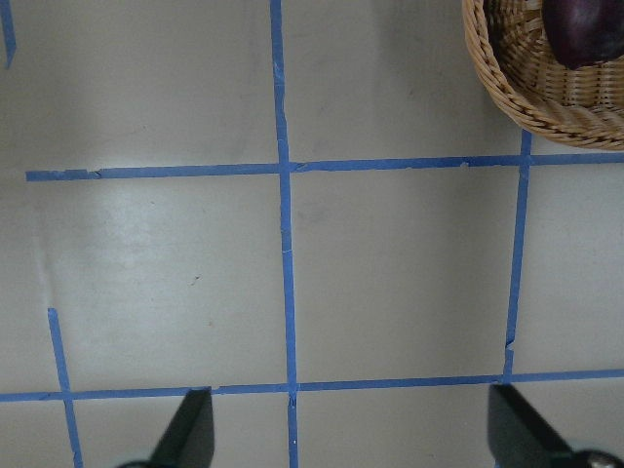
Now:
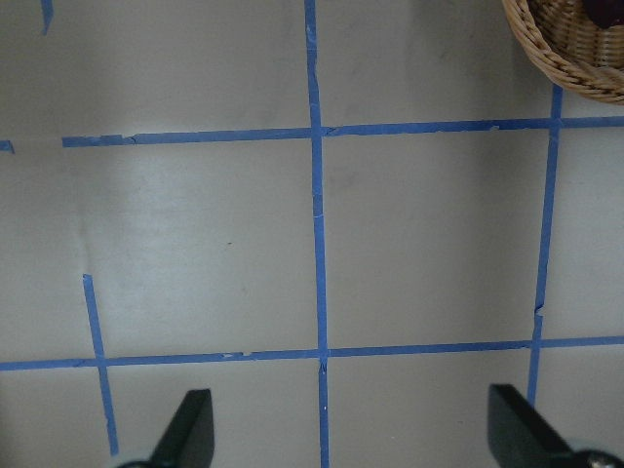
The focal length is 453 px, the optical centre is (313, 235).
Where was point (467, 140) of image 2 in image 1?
[436, 177]
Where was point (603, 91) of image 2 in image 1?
[569, 134]
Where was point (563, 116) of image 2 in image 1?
[533, 153]
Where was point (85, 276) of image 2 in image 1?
[50, 310]
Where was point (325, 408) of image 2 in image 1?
[294, 441]
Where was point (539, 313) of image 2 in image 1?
[510, 348]
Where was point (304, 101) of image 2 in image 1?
[272, 137]
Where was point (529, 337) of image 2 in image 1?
[500, 372]
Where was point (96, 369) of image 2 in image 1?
[61, 402]
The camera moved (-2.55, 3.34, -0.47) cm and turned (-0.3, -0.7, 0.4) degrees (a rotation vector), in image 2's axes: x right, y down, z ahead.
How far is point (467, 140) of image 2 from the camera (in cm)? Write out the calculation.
Same point in image 1: (436, 177)
Lens distortion: small
Corrected for the turn = (436, 177) rotated by (0.3, 0.7, -0.4) degrees = (442, 174)
Disparity in y = 174 - 140 = 34 px
Pixels from centre = 174 - 235 = -61 px
Depth = (focal length · move down - pixels from centre · move ahead) / disparity = (453 · 3.34 - (-61) · (-0.47)) / 34 = (1513.02 - 28.67) / 34 = 1484.35 / 34 = 43.7 cm
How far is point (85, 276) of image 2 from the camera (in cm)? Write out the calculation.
Same point in image 1: (50, 310)
Lens distortion: small
Corrected for the turn = (50, 310) rotated by (0.3, 0.7, -0.4) degrees = (58, 309)
Disparity in y = 309 - 276 = 33 px
Pixels from centre = 309 - 235 = 74 px
Depth = (focal length · move down - pixels from centre · move ahead) / disparity = (453 · 3.34 - 74 · (-0.47)) / 33 = (1513.02 - (-34.78)) / 33 = 1547.8 / 33 = 46.9 cm
